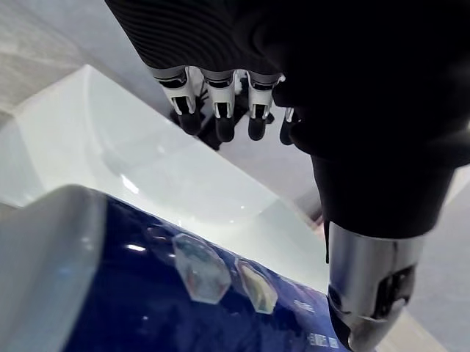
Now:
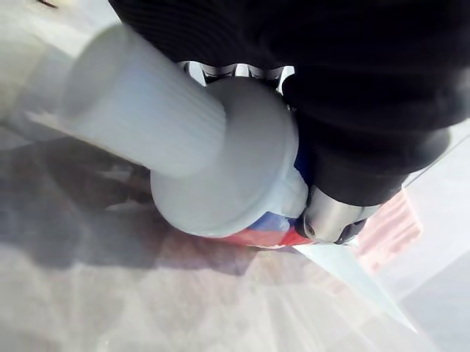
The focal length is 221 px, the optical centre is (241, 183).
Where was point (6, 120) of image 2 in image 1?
out of view
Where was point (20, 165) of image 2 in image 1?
out of view
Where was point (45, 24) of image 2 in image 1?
out of view
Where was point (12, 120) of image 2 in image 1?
out of view
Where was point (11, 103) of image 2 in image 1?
out of view
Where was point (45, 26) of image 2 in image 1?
out of view
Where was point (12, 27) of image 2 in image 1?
out of view
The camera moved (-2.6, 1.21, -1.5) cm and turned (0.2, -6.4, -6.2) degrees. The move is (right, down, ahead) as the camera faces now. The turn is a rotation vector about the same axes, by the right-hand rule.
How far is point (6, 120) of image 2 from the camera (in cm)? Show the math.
In image 1: out of view, so can't triangulate
Depth ~ 6.1 cm
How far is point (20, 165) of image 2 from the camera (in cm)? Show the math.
In image 1: out of view, so can't triangulate
Depth ~ 5.3 cm
